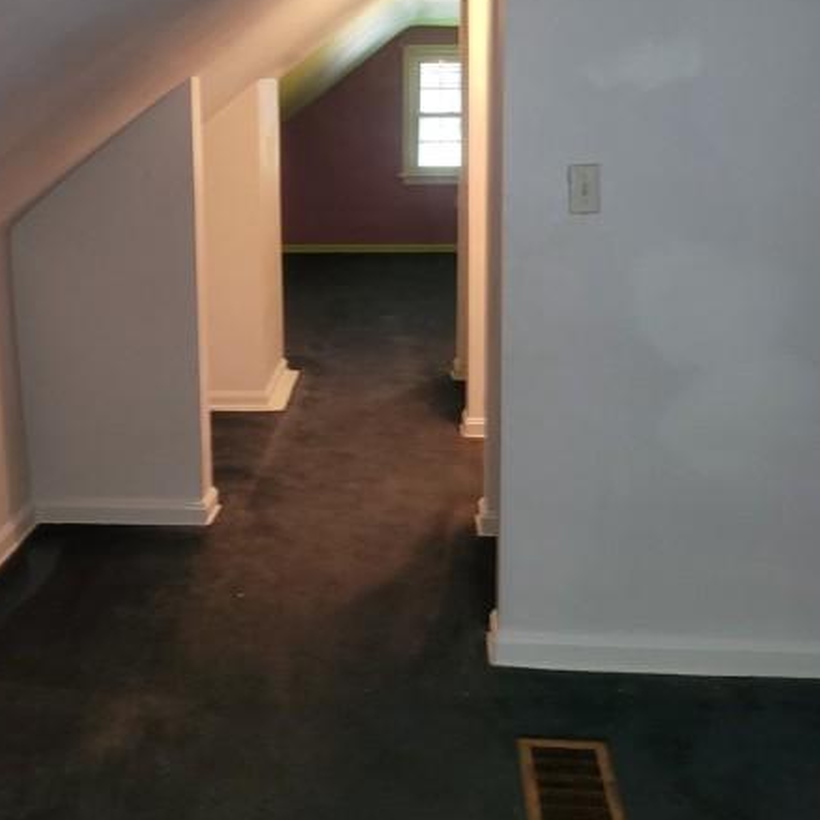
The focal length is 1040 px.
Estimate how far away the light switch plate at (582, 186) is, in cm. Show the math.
Edges: (584, 163), (584, 216)
Actual span ≈ 11.5 cm
Span in the image = 216 − 163 = 53 px
Depth = focal length × actual span ÷ span in the image = 1040 × 11.5 ÷ 53 = 225.7 cm
